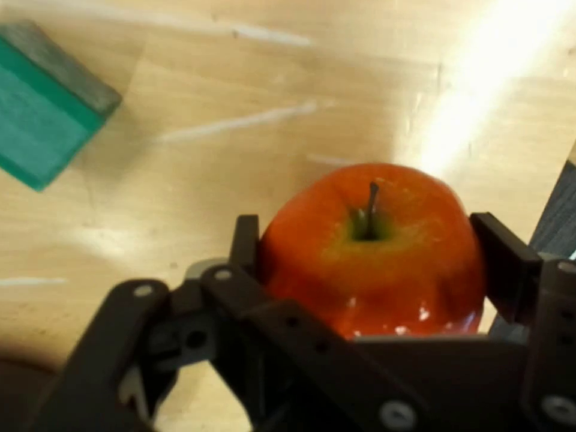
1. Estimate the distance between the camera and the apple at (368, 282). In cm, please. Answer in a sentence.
From the lens, the apple at (368, 282) is about 12 centimetres away.
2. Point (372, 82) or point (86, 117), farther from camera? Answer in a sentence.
Of point (372, 82) and point (86, 117), the camera is farther from point (372, 82).
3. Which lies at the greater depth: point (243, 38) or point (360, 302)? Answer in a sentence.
For point (243, 38) versus point (360, 302), the deeper object is point (243, 38).
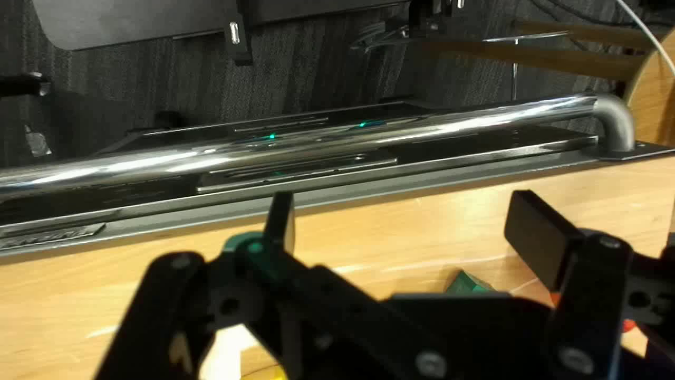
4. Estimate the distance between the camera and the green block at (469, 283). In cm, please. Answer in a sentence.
From the lens, the green block at (469, 283) is about 34 centimetres away.
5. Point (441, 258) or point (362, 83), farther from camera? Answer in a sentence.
Of point (441, 258) and point (362, 83), the camera is farther from point (362, 83).
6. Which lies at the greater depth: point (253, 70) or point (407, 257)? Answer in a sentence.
For point (253, 70) versus point (407, 257), the deeper object is point (253, 70).
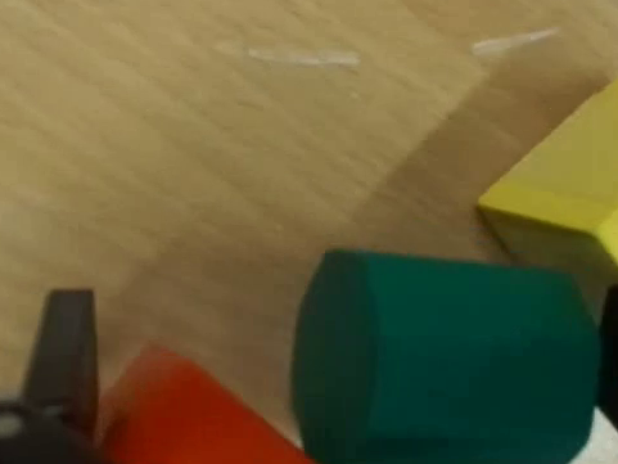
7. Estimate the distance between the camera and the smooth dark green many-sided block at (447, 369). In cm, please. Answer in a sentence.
From the lens, the smooth dark green many-sided block at (447, 369) is about 14 centimetres away.
